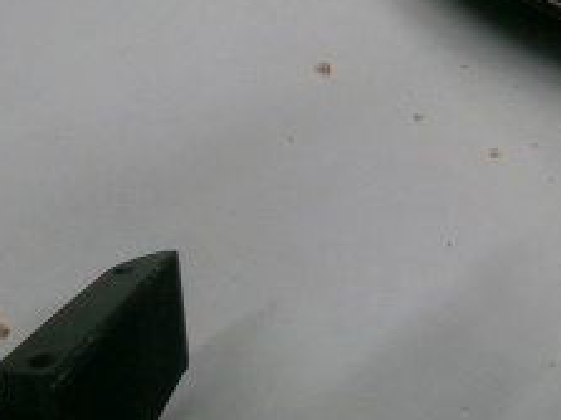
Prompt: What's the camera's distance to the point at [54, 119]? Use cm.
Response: Approximately 15 cm.

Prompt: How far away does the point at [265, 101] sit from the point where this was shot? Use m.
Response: The camera is 0.16 m from the point at [265, 101].

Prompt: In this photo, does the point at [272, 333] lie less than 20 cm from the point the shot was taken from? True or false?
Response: true

